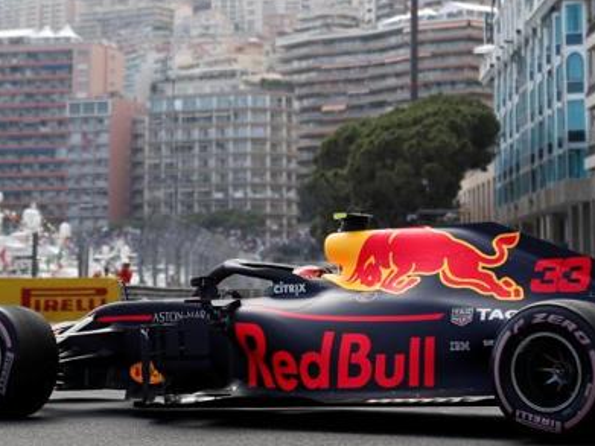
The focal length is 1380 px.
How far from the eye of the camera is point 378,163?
3135 inches

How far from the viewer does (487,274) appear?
9281mm

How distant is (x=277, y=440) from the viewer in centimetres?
888

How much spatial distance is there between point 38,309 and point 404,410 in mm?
24530

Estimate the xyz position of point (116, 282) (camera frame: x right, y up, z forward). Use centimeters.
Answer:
(-455, -149, 3463)

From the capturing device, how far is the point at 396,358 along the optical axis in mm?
9165

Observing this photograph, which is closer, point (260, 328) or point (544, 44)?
point (260, 328)

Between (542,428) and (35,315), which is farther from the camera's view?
(35,315)

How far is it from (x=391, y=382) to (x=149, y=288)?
61.8 feet

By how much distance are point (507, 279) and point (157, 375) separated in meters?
2.81

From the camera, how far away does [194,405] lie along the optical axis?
33.2 ft

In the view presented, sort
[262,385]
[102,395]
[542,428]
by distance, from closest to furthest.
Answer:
[542,428] < [262,385] < [102,395]

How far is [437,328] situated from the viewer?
9.07 meters

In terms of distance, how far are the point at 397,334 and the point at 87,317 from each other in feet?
9.33

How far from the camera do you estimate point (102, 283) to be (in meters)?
34.8

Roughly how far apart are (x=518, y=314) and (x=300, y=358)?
68.5 inches

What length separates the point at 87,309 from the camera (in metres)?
34.5

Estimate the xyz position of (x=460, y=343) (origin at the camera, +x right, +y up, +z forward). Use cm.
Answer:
(105, -78, 895)

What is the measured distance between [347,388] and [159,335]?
167 cm

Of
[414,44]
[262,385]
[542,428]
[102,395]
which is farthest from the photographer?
[414,44]

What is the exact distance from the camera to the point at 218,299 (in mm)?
10456

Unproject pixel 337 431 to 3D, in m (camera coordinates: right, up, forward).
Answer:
(0.27, -1.42, 9.43)

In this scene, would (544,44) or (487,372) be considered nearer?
(487,372)
